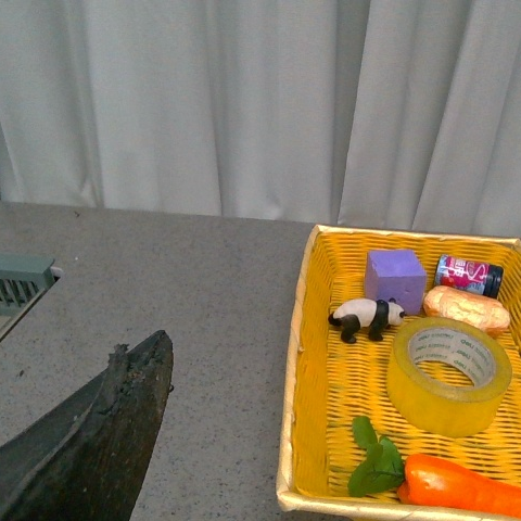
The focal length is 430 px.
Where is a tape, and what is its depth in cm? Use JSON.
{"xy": [455, 411], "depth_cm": 37.1}
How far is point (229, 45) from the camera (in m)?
0.603
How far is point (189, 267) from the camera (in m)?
0.608
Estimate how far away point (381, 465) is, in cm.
32.7
